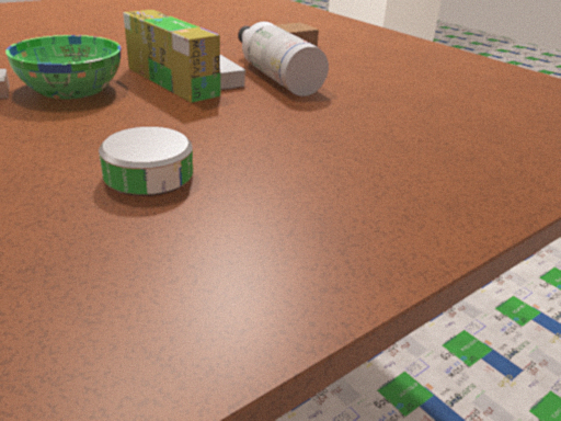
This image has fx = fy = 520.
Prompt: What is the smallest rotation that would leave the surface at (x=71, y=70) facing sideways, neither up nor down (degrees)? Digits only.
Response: 7

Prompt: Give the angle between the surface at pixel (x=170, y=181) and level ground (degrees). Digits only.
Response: 90

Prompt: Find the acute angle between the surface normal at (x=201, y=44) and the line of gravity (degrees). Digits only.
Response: 89

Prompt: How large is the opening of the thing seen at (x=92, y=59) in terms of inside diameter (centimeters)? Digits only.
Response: 13

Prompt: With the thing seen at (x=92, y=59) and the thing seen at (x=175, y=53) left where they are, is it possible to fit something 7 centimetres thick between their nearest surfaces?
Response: no

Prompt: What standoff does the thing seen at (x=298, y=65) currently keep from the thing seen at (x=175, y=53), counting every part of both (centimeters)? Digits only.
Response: 8

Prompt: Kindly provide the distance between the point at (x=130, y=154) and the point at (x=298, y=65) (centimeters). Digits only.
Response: 31

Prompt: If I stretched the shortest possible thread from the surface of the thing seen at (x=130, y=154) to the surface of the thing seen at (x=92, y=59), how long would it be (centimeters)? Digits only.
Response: 17

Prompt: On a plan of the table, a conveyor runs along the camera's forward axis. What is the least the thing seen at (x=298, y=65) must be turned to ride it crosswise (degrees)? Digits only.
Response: 63

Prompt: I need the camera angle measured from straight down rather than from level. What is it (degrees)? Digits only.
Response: 58

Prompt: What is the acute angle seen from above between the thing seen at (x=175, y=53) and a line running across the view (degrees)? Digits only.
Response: 49

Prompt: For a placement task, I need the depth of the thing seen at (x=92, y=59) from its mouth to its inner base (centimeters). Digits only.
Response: 5

